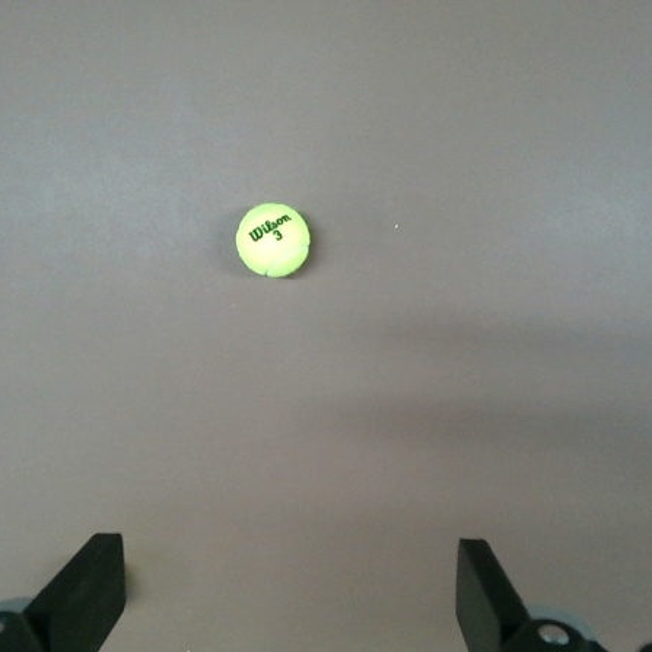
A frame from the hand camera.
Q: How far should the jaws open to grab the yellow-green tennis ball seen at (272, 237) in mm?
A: 67 mm
